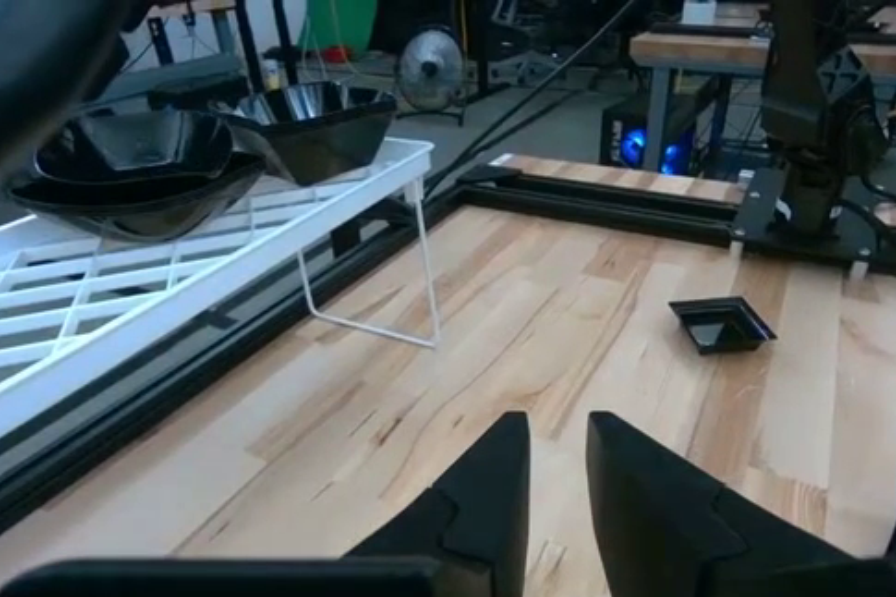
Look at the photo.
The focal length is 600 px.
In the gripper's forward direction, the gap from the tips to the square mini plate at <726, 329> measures 33.5 cm.
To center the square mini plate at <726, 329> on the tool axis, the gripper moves 15.7 cm right and 9.4 cm down.
